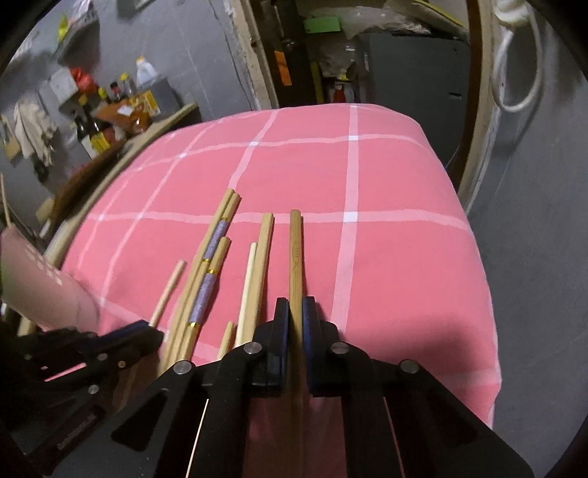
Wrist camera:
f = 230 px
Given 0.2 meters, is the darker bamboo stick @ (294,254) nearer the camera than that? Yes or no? yes
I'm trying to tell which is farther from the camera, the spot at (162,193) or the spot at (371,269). spot at (162,193)
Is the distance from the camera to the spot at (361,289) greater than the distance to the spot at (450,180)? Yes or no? no
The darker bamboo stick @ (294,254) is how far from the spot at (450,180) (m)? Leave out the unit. 0.160
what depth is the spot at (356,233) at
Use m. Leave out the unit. 0.142
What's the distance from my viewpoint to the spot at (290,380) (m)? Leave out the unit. 0.099
